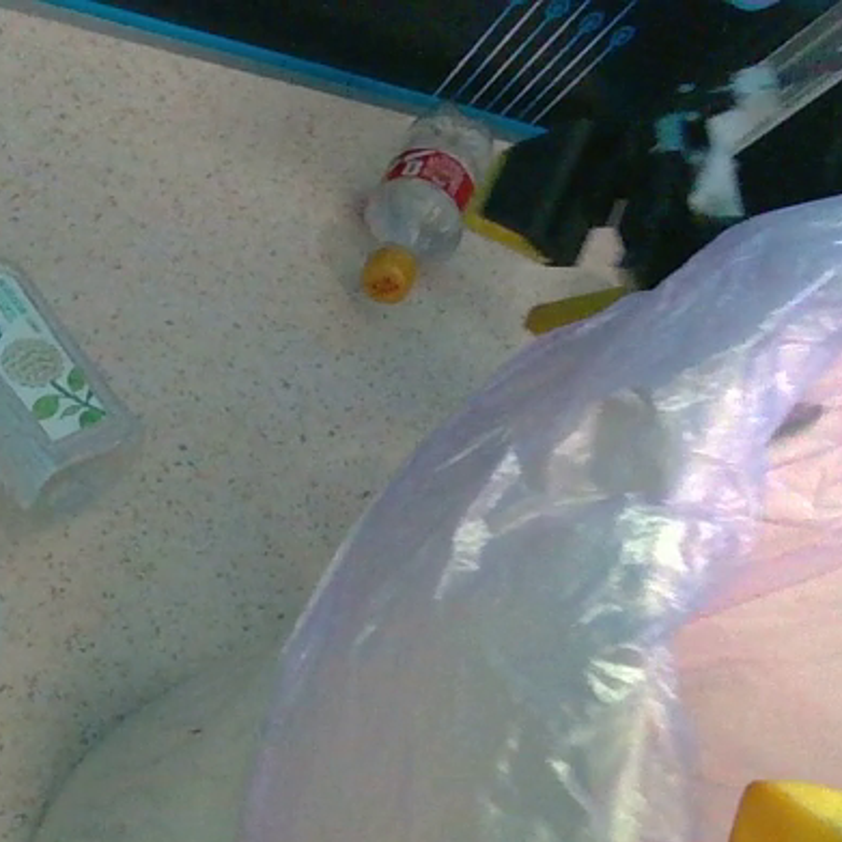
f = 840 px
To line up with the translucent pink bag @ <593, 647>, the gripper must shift right.
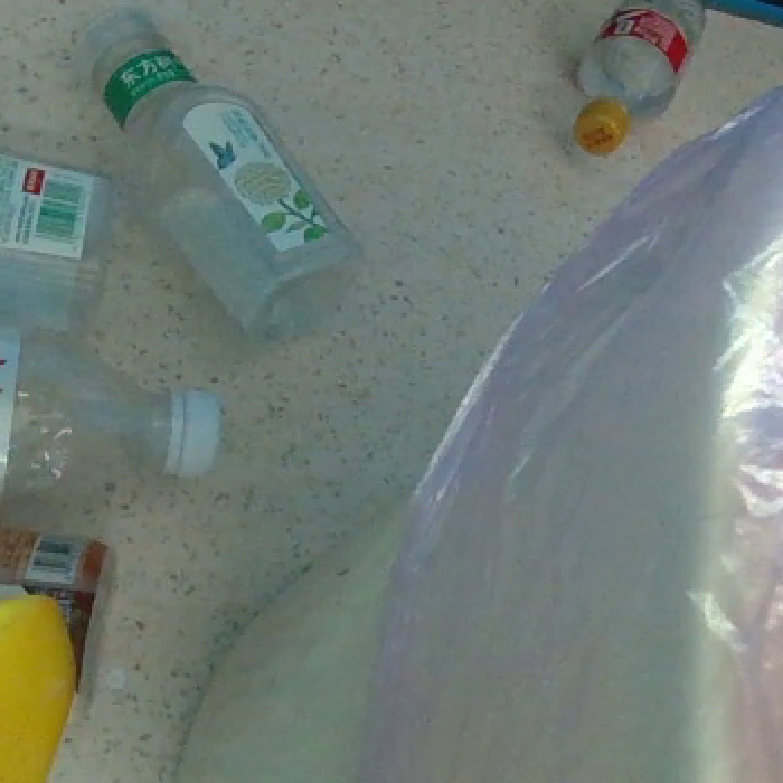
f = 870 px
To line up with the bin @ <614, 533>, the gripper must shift right.
